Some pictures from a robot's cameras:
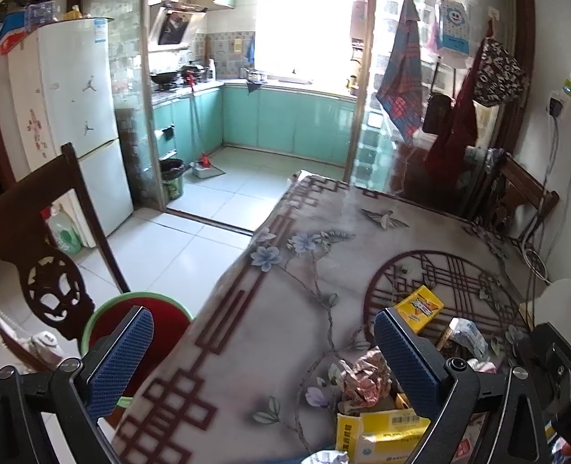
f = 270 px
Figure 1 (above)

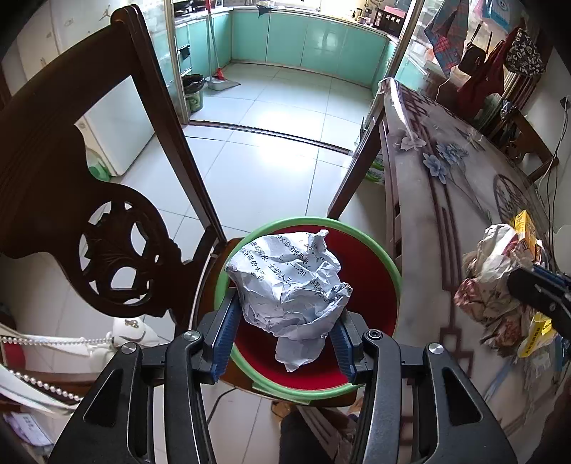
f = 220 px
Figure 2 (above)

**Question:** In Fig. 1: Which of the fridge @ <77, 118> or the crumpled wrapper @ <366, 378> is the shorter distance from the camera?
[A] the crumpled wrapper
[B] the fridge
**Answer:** [A] the crumpled wrapper

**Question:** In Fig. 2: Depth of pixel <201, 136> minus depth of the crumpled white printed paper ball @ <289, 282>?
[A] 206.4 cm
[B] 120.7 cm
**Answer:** [B] 120.7 cm

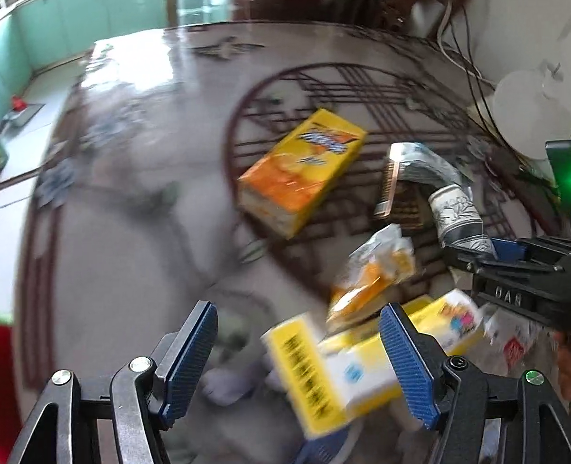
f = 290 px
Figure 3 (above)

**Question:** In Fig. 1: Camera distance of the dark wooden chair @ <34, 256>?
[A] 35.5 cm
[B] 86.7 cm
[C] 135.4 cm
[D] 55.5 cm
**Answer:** [A] 35.5 cm

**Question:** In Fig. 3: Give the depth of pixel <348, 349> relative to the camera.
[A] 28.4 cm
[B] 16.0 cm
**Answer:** [B] 16.0 cm

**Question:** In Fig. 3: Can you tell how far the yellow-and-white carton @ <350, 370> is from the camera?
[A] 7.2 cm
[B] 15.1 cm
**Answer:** [B] 15.1 cm

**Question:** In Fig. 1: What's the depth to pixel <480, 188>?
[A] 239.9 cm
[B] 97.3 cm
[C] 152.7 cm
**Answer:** [B] 97.3 cm

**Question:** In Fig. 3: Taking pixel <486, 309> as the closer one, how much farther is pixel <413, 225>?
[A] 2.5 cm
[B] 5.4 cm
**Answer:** [B] 5.4 cm

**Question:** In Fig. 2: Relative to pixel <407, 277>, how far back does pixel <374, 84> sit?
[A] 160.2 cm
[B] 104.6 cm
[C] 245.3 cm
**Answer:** [A] 160.2 cm

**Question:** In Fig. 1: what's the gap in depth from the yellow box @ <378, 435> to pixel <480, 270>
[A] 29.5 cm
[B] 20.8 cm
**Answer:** [A] 29.5 cm

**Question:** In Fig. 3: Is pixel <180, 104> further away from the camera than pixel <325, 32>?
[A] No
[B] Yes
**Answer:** [A] No

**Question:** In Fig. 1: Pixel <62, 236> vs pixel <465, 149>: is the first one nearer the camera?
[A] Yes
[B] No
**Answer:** [B] No

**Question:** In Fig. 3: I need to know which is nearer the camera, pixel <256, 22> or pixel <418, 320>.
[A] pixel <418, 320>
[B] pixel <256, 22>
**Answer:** [A] pixel <418, 320>

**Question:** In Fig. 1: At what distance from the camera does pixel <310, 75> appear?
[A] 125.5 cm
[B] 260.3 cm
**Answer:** [B] 260.3 cm

